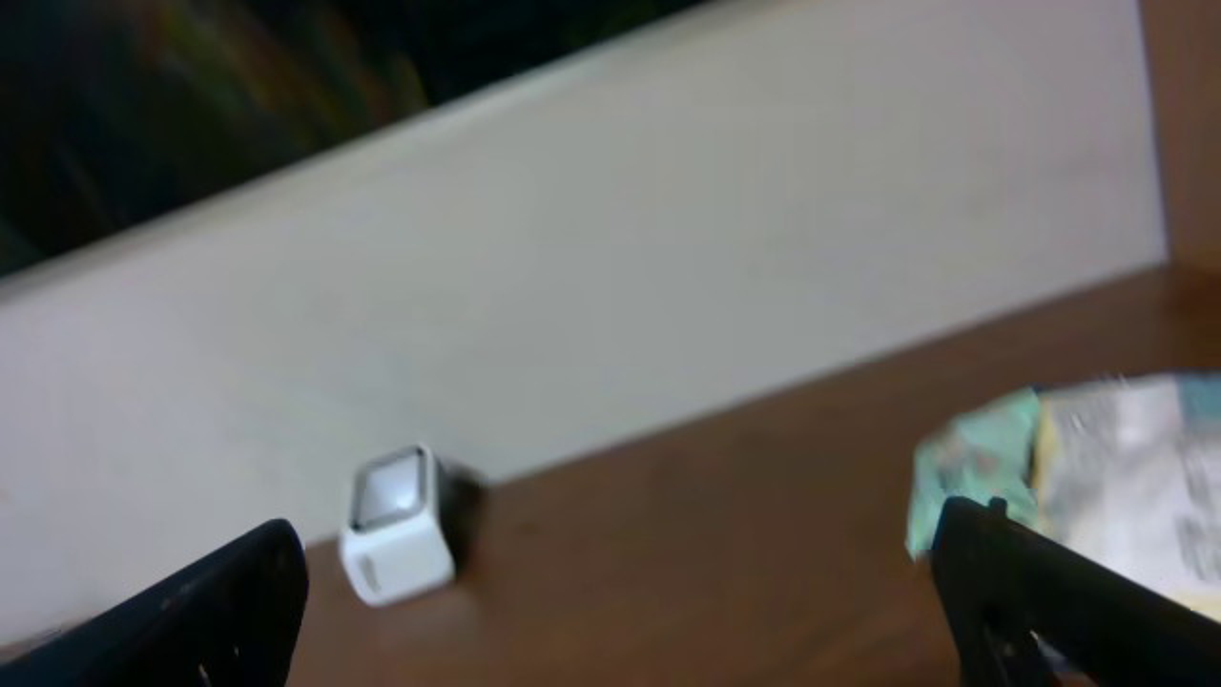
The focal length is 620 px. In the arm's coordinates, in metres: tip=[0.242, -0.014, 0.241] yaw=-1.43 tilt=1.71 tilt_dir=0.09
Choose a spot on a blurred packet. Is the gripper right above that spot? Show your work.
Blurred packet: pixel (1069, 458)
Going straight down, the gripper lands: below the image
Gap right in the image ≈ 0.226 m
Gap up in the image ≈ 0.258 m
Image right, in the arm's axes = (cos(yaw), sin(yaw)) = (cos(-1.43), sin(-1.43)) = (0.140, -0.990)
Image up, in the arm's axes = (-sin(yaw), cos(yaw)) = (0.990, 0.140)
Move = gap right × image right + gap up × image up = 0.226 × (0.140, -0.990) + 0.258 × (0.990, 0.140) = (0.287, -0.188) m
Goal = tip + move = (0.242, -0.014) + (0.287, -0.188) = (0.529, -0.202) m
Distance to move = √(0.287² + (-0.188)²) = 0.343 m
Lined up (within 0.02 m)? 0.343 ≥ 0.02, so no
